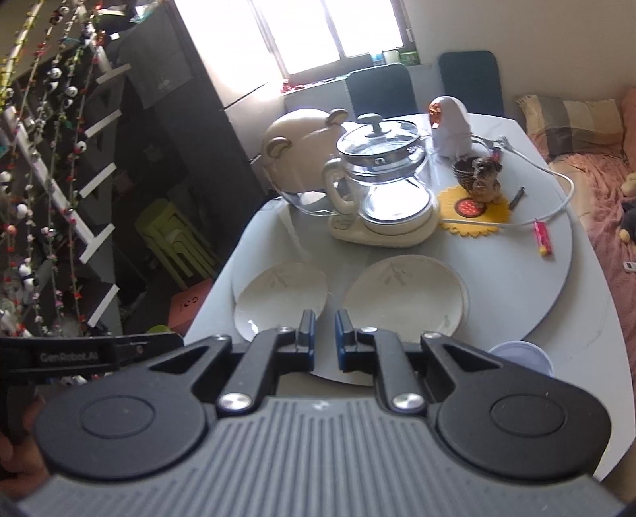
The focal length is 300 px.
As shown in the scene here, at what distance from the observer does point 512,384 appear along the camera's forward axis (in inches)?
2.13

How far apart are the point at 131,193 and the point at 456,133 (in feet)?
7.00

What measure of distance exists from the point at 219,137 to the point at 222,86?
0.29 metres

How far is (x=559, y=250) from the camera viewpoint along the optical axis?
411 millimetres

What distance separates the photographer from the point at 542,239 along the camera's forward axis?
1.422ft

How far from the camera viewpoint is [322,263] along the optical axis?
602 millimetres

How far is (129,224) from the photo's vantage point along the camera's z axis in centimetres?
183.9

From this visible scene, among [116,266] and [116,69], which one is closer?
[116,69]

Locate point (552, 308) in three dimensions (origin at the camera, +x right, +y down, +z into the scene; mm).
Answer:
(374, 100, 363)

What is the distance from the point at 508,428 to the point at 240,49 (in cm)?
186.1

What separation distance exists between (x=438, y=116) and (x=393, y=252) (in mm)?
396

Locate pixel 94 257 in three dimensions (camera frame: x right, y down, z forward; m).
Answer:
(-1.297, 0.059, 1.305)

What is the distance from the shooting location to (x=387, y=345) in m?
0.09

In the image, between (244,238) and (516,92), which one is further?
(516,92)

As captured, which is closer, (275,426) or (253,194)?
(275,426)

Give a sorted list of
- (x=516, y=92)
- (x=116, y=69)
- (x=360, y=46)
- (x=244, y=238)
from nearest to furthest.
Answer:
(x=244, y=238) < (x=116, y=69) < (x=516, y=92) < (x=360, y=46)

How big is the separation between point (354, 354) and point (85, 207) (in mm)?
1735

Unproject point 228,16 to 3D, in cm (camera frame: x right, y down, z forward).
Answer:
(-54.9, -134.2, 126.2)

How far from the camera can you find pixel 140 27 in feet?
3.44

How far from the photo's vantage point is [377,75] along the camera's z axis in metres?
1.33

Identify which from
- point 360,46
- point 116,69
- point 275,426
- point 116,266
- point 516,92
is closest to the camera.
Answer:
point 275,426

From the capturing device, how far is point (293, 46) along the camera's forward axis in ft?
5.31

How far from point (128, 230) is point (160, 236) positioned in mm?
542
